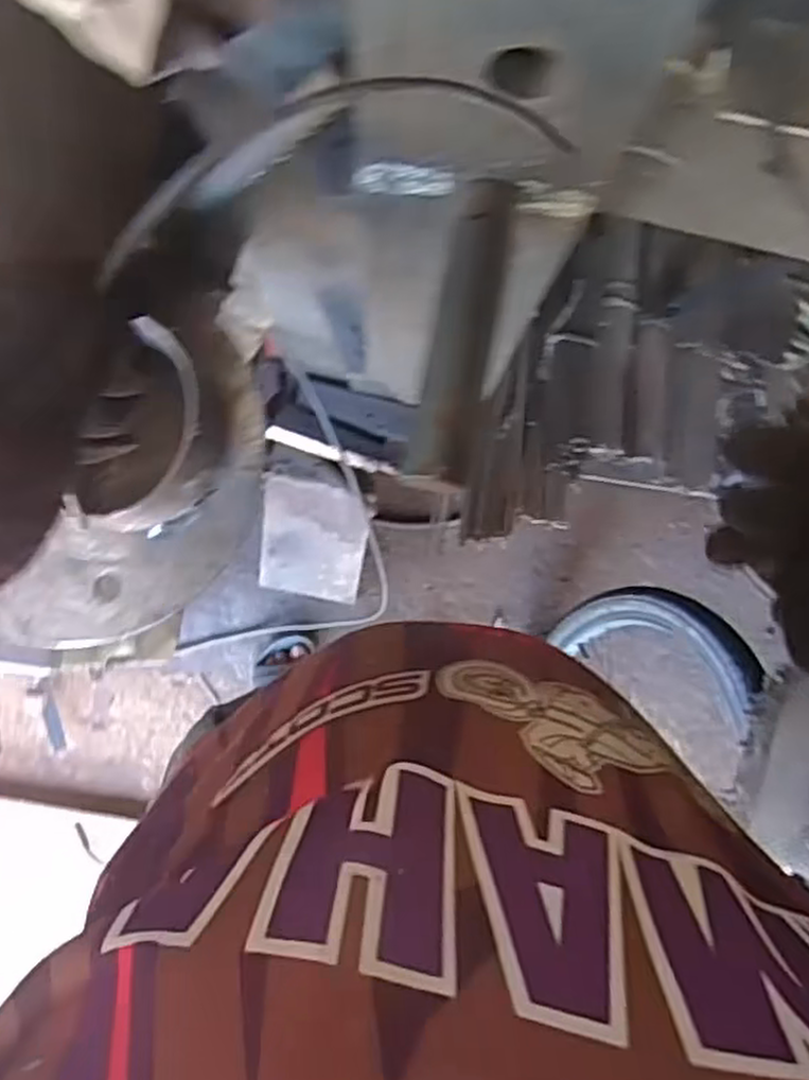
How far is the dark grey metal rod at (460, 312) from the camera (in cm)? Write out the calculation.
Endpoints: (495, 179), (433, 482)
True span ≈ 15.7 cm
Span in pixels = √((495 − 433)² + (482 − 179)²) = 309 px
Focal length ≈ 790 px
Depth = focal length × true span ÷ span in pixels = 790 × 15.7 ÷ 309 = 40.1 cm
